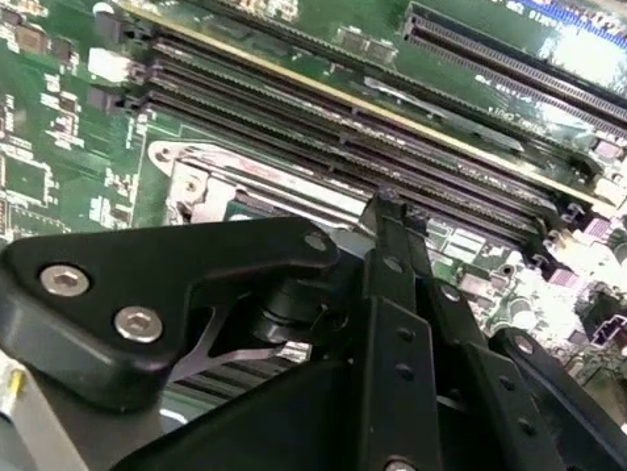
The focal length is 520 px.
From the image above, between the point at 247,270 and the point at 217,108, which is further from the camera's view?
the point at 217,108

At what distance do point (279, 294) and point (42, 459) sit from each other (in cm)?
4.9

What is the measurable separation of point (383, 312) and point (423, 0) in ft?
0.312

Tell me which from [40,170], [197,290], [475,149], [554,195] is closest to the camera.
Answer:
[197,290]

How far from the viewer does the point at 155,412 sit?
75 millimetres

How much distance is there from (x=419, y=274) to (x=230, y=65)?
0.083 m

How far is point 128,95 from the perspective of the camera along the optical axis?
0.154m

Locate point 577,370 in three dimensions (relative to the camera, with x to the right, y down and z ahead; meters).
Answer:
(0.105, 0.054, 0.198)

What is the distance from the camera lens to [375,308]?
3.65 inches

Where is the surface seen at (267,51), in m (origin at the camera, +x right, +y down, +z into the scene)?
(-0.011, -0.045, 0.132)

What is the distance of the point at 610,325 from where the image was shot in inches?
7.04

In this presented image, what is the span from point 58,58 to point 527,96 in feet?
0.463

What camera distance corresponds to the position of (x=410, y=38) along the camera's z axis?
139 mm

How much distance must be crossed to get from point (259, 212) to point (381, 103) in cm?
6.5

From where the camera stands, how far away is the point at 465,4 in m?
0.142

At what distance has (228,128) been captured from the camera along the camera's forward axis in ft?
0.549

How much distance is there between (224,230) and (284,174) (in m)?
0.076

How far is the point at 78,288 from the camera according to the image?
74mm

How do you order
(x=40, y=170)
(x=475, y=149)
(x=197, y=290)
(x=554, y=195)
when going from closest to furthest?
(x=197, y=290) < (x=475, y=149) < (x=554, y=195) < (x=40, y=170)

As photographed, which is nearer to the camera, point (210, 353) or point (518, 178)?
point (210, 353)

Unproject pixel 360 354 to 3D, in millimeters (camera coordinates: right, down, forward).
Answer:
(8, 19, 83)

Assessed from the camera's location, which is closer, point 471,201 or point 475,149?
point 475,149

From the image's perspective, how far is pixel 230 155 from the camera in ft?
0.570
